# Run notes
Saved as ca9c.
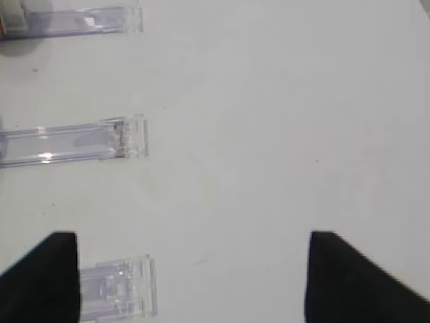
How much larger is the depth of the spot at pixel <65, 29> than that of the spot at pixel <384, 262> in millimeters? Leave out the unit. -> 140
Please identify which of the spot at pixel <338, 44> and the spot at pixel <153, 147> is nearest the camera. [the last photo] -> spot at pixel <153, 147>
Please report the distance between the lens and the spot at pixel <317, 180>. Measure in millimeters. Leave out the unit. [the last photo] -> 379
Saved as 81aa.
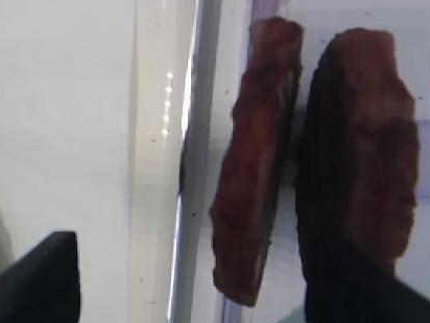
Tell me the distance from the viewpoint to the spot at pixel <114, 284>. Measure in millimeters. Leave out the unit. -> 227
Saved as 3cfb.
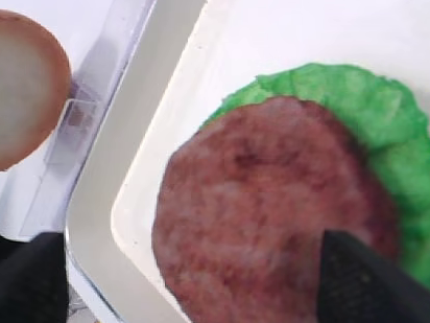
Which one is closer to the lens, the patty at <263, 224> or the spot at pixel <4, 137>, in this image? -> patty at <263, 224>
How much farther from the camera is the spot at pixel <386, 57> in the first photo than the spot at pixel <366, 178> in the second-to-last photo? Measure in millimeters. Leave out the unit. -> 333
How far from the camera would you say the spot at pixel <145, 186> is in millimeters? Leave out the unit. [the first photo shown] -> 376
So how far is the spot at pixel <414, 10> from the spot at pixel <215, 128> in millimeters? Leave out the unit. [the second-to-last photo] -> 93
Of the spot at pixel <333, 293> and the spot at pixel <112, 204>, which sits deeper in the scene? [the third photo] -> spot at pixel <112, 204>
